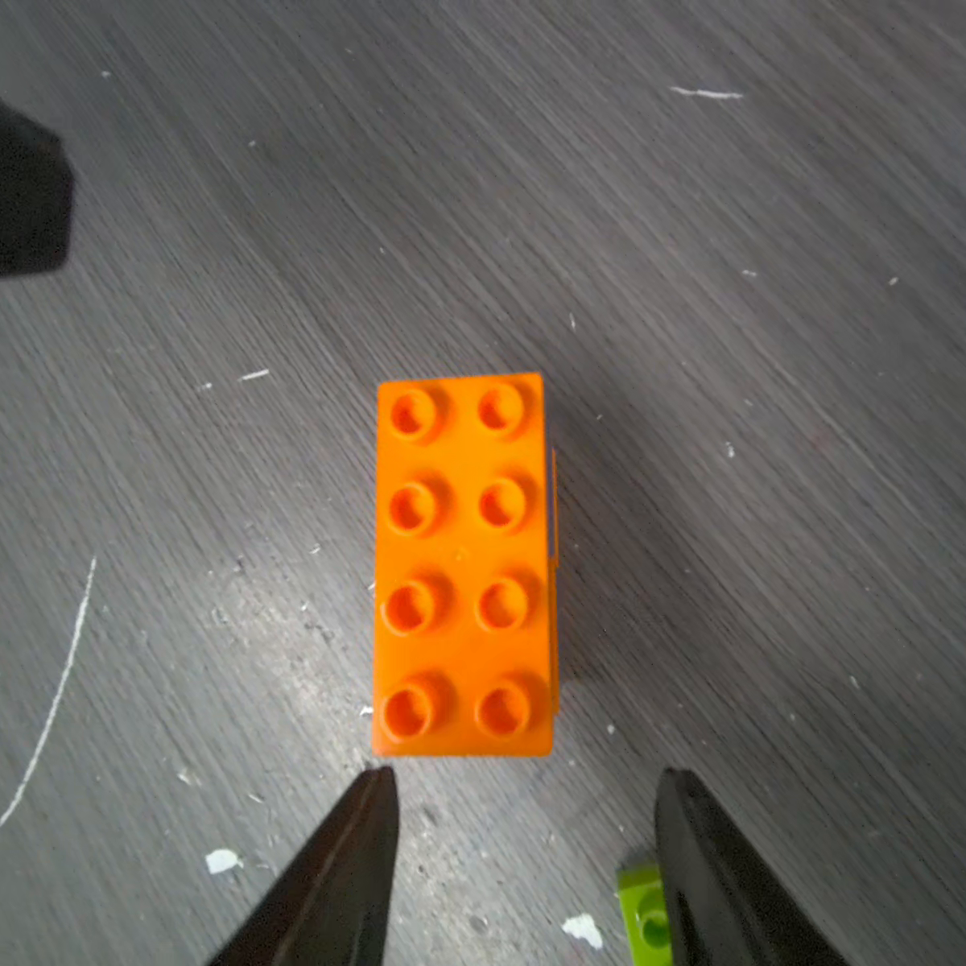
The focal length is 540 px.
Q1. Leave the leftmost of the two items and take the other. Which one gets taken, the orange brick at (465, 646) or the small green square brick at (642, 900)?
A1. the small green square brick

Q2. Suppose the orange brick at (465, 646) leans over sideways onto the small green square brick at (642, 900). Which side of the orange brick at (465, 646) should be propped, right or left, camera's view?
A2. right

